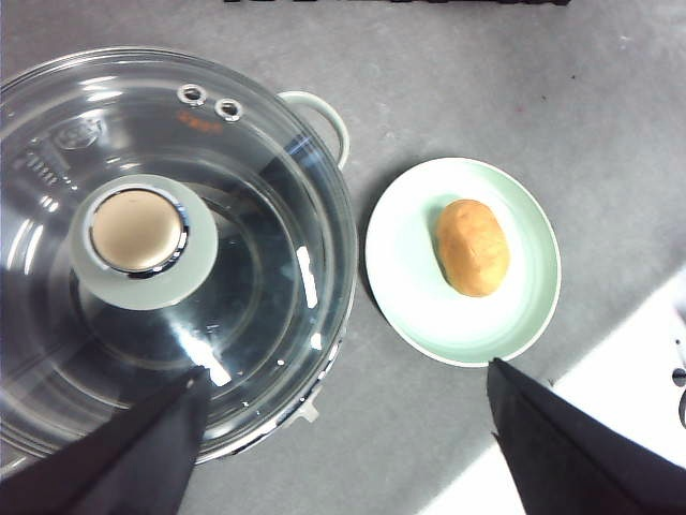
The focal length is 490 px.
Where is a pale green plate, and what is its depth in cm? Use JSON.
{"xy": [458, 329], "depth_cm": 47.2}
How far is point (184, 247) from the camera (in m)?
0.239
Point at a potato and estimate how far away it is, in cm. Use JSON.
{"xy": [473, 244], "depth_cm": 44.0}
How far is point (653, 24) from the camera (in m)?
0.627
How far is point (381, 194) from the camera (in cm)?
48.6
